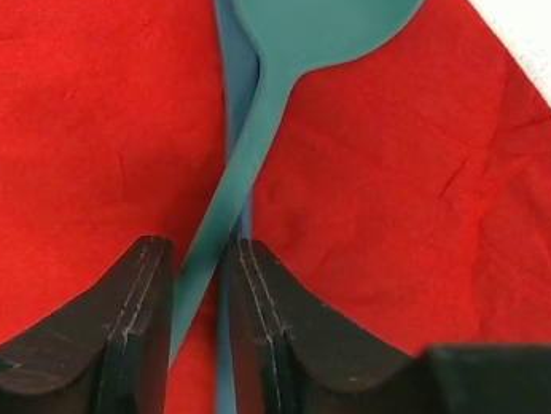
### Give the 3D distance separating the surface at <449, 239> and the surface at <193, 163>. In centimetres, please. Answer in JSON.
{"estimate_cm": 6.8}

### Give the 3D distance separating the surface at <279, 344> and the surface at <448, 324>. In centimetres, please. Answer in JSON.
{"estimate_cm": 10.3}

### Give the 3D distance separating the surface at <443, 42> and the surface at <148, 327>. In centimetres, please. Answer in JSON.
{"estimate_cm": 9.4}

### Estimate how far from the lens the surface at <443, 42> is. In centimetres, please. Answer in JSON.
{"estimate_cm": 14.7}

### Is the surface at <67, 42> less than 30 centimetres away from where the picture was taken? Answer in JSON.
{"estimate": true}

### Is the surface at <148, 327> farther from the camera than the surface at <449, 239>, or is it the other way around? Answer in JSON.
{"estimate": "surface at <449, 239>"}

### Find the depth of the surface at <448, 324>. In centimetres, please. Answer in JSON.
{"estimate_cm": 17.6}

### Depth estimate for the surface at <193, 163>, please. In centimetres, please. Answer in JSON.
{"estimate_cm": 15.2}

